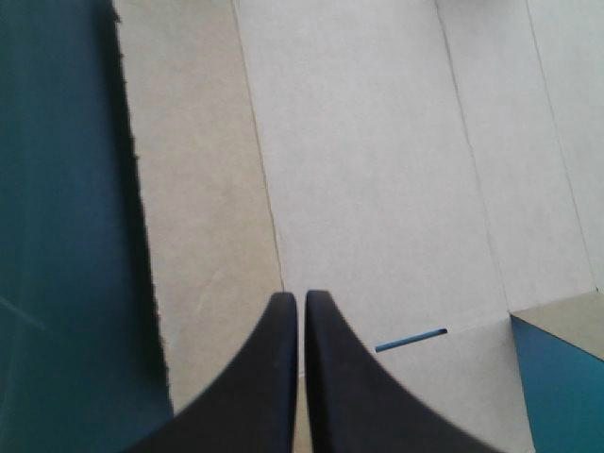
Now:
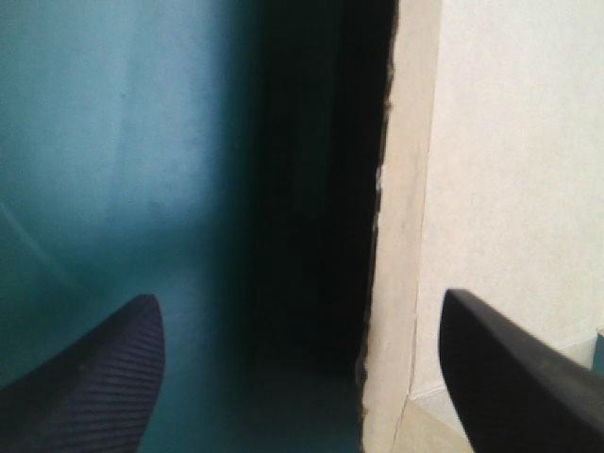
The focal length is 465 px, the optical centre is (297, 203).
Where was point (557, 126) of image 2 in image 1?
[398, 148]
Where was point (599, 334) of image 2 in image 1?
[513, 315]
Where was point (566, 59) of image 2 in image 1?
[392, 98]
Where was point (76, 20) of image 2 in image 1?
out of view
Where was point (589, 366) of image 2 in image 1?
[511, 347]
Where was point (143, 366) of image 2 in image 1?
on the gripper
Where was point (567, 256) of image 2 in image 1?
[446, 248]
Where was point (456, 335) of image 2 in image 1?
on the gripper
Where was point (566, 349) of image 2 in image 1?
[473, 331]
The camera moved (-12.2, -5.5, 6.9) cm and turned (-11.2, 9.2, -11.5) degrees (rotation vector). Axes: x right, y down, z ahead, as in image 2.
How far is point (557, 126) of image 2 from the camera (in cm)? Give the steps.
In image 1: (398, 148)
Lens distortion: small
Corrected for the turn = (398, 148) rotated by (11.2, -9.2, 11.5) degrees = (343, 70)
Disparity in x = 343 - 557 = -214 px
Pixels from centre = 343 - 297 = 46 px
Depth = (focal length × move right - pixels from centre × move ahead) / disparity = (465 × (-12.2) - 46 × 6.9) / (-214) = (-5673 - 317.4) / (-214) = -5990.4 / (-214) = 28.0 cm
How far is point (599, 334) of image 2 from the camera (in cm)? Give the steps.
In image 1: (513, 315)
Lens distortion: small
Corrected for the turn = (513, 315) rotated by (11.2, -9.2, 11.5) degrees = (407, 249)
Disparity in x = 407 - 599 = -192 px
Pixels from centre = 407 - 297 = 110 px
Depth = (focal length × move right - pixels from centre × move ahead) / disparity = (465 × (-12.2) - 110 × 6.9) / (-192) = (-5673 - 759) / (-192) = -6432 / (-192) = 33.5 cm
